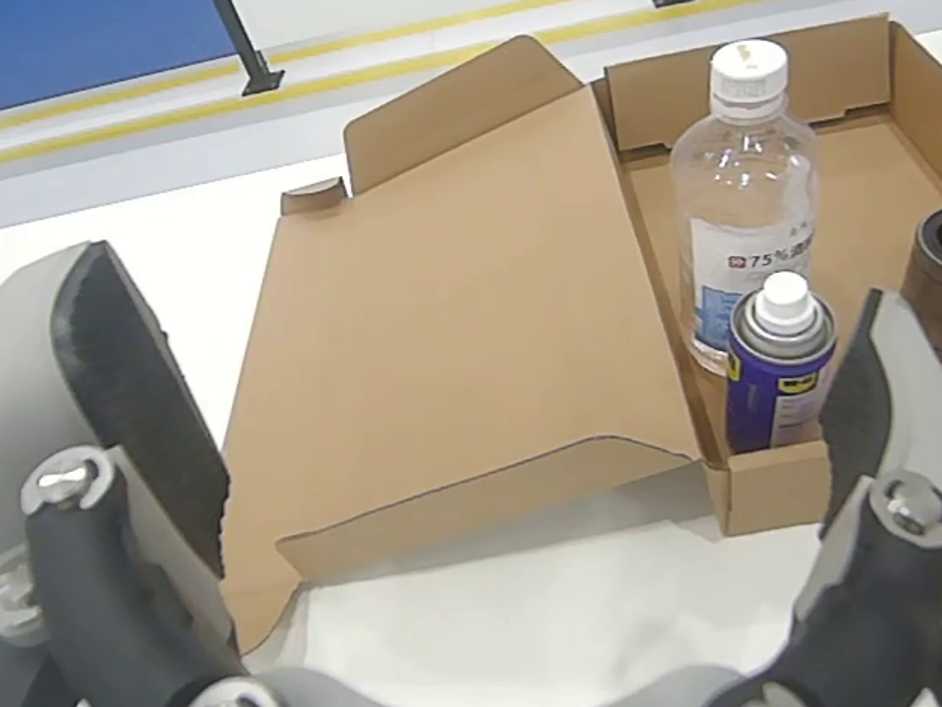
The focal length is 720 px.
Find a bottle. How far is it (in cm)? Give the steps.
Pixel: (746, 163)
Opposite edges: (679, 209), (816, 202)
Size in the image = √((816 − 679)² + (209 − 202)²) = 137 px
Real size ≈ 5.9 cm
Depth = focal length × real size / size in the image = 720 × 5.9 / 137 = 31.0 cm
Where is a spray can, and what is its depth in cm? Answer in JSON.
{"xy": [781, 329], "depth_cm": 29.3}
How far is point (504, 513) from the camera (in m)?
0.312
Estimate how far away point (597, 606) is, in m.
0.330
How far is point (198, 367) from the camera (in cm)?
48.7
